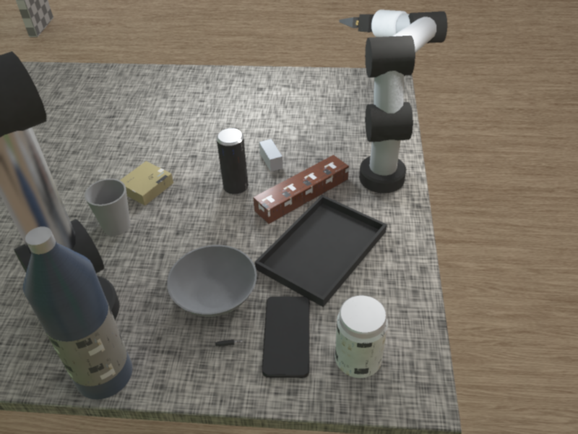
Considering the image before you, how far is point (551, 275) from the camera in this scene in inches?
81.66

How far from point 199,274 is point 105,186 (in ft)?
0.856

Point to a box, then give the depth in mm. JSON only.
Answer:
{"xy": [147, 182], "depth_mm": 1182}

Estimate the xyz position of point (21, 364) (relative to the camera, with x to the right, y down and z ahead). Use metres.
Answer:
(-0.426, 0.235, 0.914)

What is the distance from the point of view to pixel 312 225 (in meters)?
1.116

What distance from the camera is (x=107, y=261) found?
1.066 metres

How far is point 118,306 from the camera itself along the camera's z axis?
981mm

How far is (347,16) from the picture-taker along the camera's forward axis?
141.30 inches

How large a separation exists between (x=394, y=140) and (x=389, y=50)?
0.564 ft

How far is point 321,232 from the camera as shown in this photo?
1102mm

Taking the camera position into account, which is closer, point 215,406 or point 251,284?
point 215,406

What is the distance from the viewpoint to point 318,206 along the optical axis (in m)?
1.148

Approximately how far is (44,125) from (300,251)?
2.445 ft

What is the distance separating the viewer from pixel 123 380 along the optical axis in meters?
0.871

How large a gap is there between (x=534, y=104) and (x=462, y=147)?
545 millimetres

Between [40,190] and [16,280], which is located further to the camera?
[16,280]

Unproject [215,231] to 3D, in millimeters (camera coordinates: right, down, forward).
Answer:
(-142, 29, 1114)

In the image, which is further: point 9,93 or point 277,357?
point 277,357
